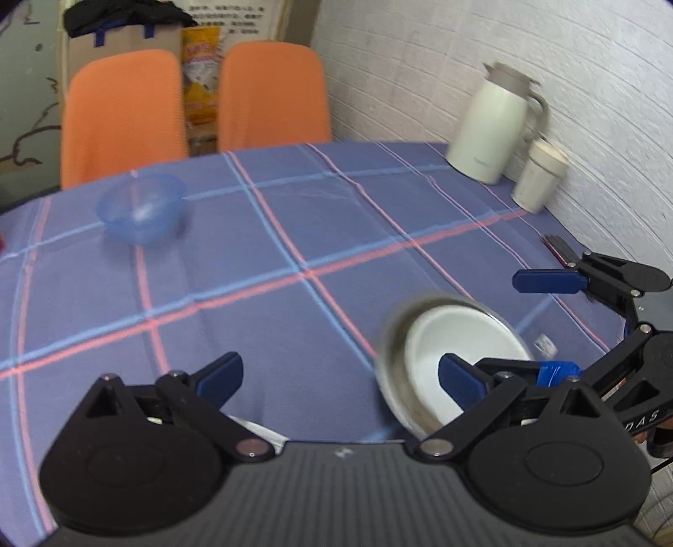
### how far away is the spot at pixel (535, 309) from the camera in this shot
The spot at pixel (535, 309) sits about 13.7 inches away.

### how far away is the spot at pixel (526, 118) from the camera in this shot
The spot at pixel (526, 118) sits about 21.4 inches away.

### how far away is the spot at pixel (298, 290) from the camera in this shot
The spot at pixel (298, 290) sits about 11.3 inches away.

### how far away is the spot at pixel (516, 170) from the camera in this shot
The spot at pixel (516, 170) sits about 24.7 inches away.

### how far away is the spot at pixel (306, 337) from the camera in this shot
The spot at pixel (306, 337) sits about 10.0 inches away.

